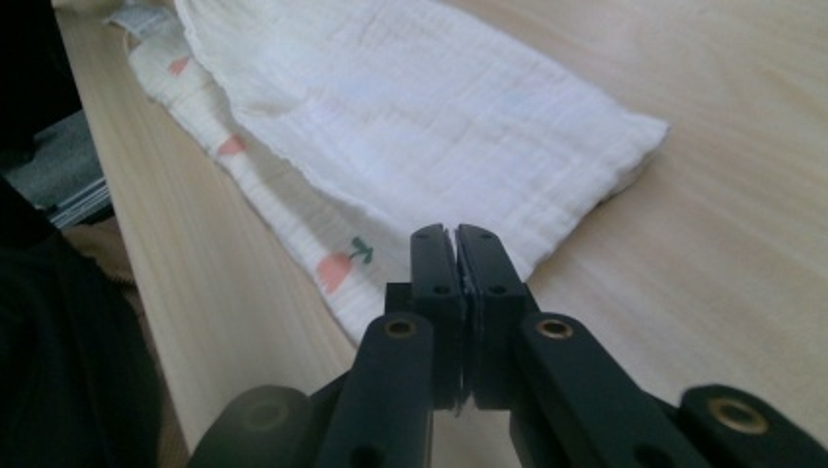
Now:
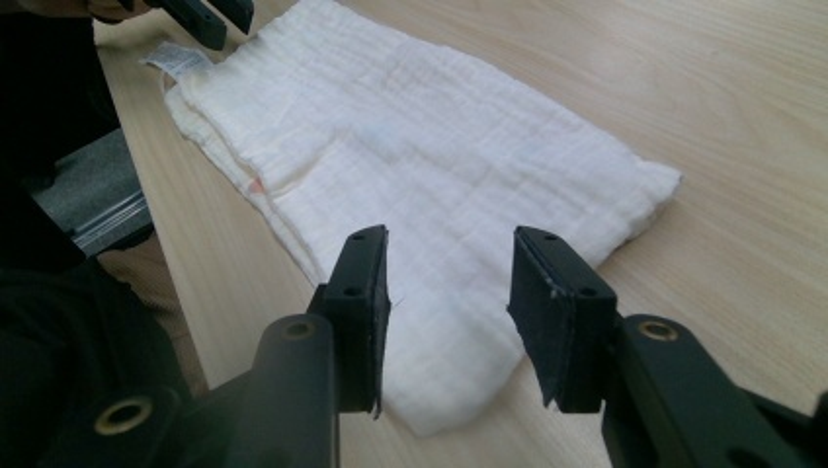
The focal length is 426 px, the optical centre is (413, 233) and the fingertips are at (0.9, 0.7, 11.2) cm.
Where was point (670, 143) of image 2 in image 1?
[651, 106]
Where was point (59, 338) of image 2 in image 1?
[15, 316]
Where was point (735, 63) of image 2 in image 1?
[720, 21]
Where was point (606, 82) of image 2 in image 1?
[587, 41]
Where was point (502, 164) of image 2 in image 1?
[483, 118]
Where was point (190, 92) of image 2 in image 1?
[155, 52]
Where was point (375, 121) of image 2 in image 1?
[351, 79]
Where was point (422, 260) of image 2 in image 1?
[400, 215]
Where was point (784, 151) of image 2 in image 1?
[767, 114]
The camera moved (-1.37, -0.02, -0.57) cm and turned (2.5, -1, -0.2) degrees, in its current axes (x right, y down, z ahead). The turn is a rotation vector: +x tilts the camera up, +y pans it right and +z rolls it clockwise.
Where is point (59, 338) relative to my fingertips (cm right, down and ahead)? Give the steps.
Match in image 1: (15, 316)
Lens distortion: small
With the camera's turn undone = (15, 316) rotated by (-2.5, 1, 0.2) degrees = (25, 333)
Disparity in x = 25 − 59 = -34 px
Pixels from centre = 25 − 413 = -388 px
Depth = (focal length × move right − pixels from centre × move ahead) / disparity = (426 × (-1.37) − (-388) × (-0.57)) / (-34) = (-583.62 − 221.16) / (-34) = -804.78 / (-34) = 23.7 cm
Right of the camera ≈ -19.9 cm
Down from the camera ≈ 5.9 cm
From the fingertips = (right, down, depth) − fingertips = (-19.9, 5.9, 23.7) − (0.9, 0.7, 11.2) = (-20.8, 5.2, 12.5) cm
Between the fingers? no
